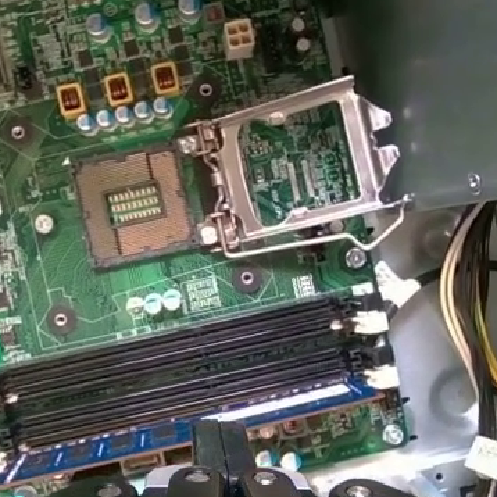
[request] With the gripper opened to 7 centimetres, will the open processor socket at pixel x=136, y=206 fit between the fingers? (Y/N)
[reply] Y
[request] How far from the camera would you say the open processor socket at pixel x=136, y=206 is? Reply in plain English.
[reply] Around 21.5 centimetres.
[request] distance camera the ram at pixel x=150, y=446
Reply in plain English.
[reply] 18.9 centimetres, roughly.
